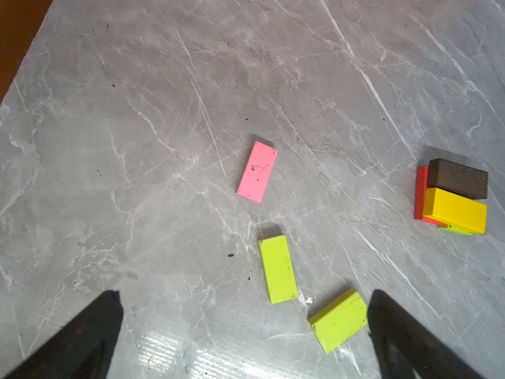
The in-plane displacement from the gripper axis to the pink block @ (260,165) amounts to 2.1 centimetres to the right and 4.9 centimetres down.
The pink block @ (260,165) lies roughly 20.2 centimetres from the fingertips.
